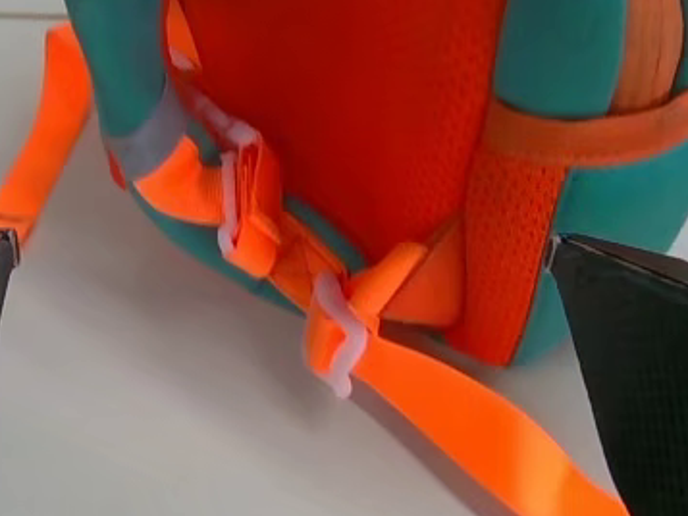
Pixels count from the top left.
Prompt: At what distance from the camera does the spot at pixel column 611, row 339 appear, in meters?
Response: 0.091 meters.

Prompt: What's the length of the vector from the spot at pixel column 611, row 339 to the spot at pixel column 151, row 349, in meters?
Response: 0.162 meters.

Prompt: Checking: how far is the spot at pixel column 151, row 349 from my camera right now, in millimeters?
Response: 226 millimeters.

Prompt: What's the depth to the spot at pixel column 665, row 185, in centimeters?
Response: 16.6 centimeters.

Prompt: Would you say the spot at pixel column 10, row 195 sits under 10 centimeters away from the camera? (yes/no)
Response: No.

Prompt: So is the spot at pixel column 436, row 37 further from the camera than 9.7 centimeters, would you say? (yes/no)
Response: Yes.

